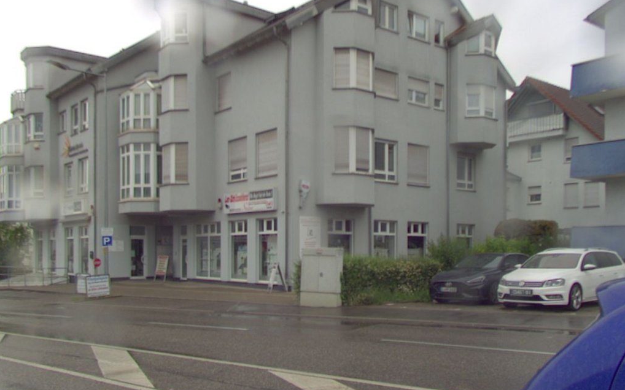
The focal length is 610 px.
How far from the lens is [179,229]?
28668mm

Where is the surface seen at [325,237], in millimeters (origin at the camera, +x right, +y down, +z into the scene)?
(465, 1538, 22918)

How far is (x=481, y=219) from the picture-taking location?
2941 centimetres

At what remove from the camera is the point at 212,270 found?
26826mm

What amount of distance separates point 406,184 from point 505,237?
475cm

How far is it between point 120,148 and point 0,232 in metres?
17.0

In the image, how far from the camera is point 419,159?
2681 cm

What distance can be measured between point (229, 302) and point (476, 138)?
14275mm

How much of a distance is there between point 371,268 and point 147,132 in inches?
563

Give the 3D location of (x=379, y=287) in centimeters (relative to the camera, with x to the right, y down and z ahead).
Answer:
(193, 261, 1754)

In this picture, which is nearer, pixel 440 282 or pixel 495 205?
pixel 440 282

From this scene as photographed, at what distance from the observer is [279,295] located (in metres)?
21.2

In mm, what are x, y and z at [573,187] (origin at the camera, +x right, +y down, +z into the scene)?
(16071, -384, 38777)

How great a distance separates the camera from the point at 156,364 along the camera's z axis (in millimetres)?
28820

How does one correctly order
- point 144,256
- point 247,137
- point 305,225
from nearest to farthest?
point 305,225, point 247,137, point 144,256

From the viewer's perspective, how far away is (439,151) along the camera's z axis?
90.9 feet

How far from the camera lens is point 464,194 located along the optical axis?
28664mm

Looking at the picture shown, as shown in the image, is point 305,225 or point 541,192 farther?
point 541,192

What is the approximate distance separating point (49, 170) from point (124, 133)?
7.00 meters

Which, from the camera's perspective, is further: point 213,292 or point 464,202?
point 464,202

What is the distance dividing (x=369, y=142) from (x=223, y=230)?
712 cm

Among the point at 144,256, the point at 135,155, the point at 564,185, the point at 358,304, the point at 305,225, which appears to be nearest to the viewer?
the point at 358,304

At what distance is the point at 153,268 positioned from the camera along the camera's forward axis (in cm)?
2948
